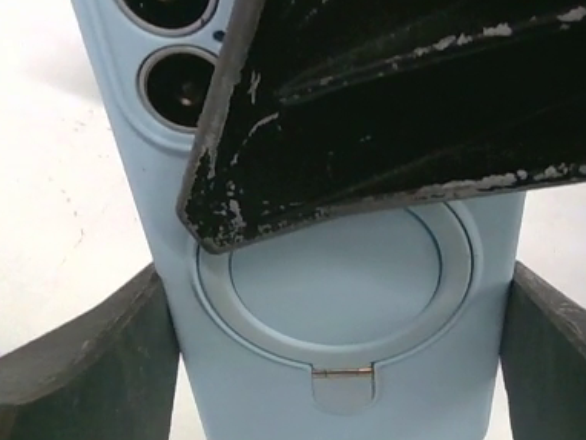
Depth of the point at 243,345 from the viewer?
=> roughly 5.3 inches
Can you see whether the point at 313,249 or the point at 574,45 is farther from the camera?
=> the point at 313,249
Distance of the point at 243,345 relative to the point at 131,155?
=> roughly 1.9 inches
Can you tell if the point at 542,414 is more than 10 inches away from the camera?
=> no
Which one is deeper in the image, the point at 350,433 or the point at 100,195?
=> the point at 100,195
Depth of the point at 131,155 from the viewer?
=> roughly 4.4 inches
